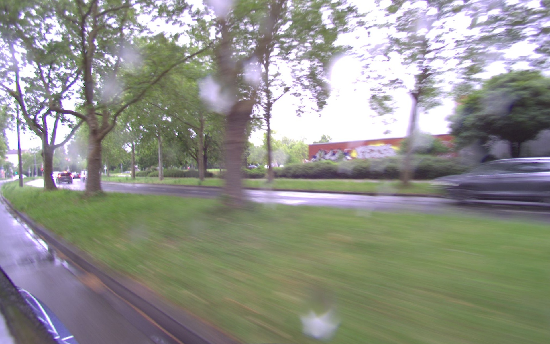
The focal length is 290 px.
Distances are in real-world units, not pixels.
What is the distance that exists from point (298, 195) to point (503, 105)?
565 inches

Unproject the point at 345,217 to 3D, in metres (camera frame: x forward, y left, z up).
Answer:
(7.84, -2.04, -1.25)

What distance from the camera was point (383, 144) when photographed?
3078cm

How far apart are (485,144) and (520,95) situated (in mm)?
3542

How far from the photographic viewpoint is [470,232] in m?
5.54

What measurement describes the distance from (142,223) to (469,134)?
76.0 ft

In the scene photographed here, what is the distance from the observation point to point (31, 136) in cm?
2024

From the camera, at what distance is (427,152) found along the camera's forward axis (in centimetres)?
2485

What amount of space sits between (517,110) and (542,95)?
181 cm

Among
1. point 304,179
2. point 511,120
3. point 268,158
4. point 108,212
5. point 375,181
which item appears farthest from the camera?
point 268,158

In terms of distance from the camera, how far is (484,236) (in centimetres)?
511

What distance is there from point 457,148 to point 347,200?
41.1ft

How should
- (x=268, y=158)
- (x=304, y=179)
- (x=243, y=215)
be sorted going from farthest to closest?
(x=268, y=158) → (x=304, y=179) → (x=243, y=215)

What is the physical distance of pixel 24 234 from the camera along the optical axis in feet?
33.5

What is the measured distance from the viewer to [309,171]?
29832 millimetres

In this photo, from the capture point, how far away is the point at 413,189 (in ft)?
53.3

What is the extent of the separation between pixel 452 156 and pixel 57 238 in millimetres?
30304

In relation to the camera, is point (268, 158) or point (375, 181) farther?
point (268, 158)

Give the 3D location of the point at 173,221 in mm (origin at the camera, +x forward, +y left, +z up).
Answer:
(8552, 2916, -1458)

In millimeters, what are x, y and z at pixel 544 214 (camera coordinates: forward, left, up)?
(9048, -8661, -1350)

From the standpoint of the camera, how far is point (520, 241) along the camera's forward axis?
15.0 feet

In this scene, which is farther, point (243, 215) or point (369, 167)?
point (369, 167)

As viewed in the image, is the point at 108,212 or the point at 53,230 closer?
the point at 53,230
